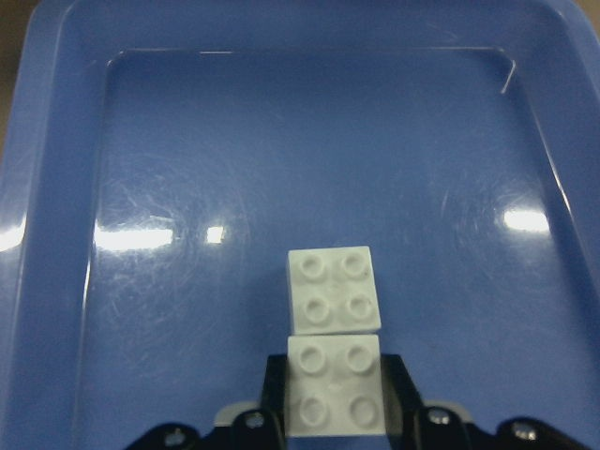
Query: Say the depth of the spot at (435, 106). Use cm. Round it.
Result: 23 cm
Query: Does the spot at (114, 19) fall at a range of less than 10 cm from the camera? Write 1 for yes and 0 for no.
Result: 0
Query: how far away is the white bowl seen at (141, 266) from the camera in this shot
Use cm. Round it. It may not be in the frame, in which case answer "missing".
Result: missing
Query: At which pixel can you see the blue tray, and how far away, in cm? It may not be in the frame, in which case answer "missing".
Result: (56, 93), 18 cm
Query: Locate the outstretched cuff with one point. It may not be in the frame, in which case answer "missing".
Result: missing
